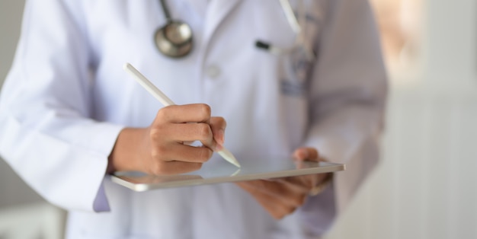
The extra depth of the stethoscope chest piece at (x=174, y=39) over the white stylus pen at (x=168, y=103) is 14.3 centimeters.
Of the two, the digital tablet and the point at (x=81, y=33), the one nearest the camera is the digital tablet.
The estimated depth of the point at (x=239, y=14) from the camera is 119.8 centimeters.
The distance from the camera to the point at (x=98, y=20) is 105.8 centimeters.
